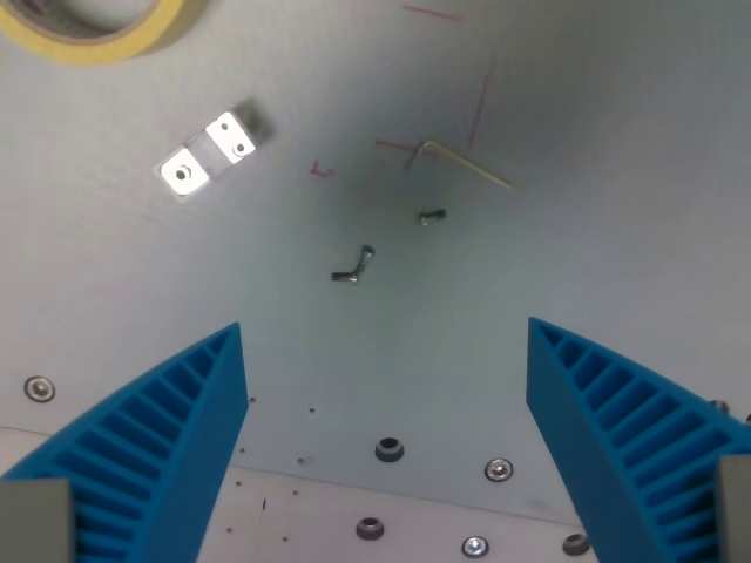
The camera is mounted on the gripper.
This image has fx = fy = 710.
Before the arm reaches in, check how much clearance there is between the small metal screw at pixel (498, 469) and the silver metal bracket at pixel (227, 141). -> approximately 23.8 cm
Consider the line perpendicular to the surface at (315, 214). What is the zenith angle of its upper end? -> approximately 0°
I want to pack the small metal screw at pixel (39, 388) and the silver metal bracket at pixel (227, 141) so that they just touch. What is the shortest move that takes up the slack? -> approximately 15.2 cm
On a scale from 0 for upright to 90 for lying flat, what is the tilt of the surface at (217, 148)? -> approximately 76°
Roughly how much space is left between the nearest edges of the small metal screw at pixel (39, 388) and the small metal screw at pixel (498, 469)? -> approximately 26.4 cm
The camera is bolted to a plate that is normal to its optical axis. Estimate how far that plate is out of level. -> approximately 21°
